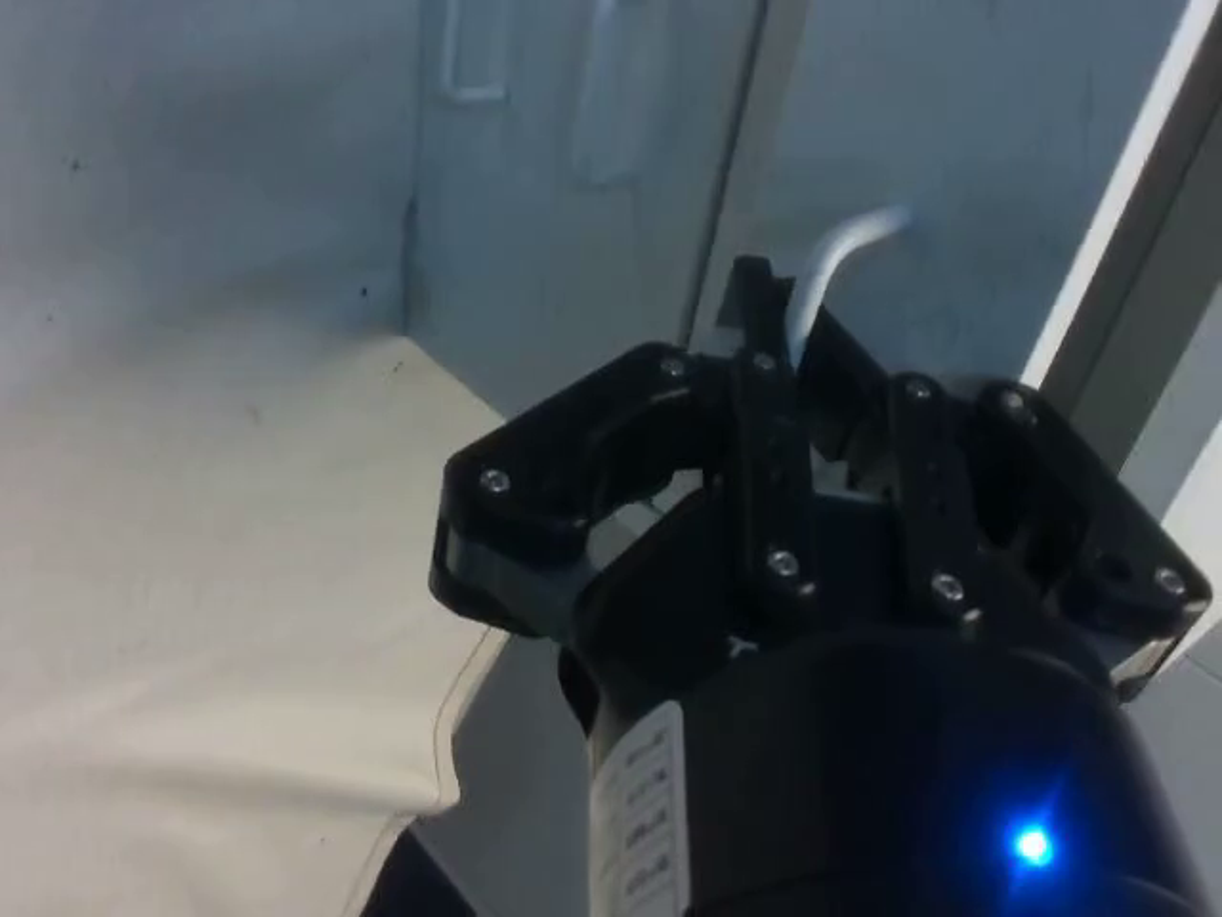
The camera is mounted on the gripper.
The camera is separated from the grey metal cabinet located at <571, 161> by 43.4cm.
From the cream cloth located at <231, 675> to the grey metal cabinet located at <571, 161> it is 35.2cm.
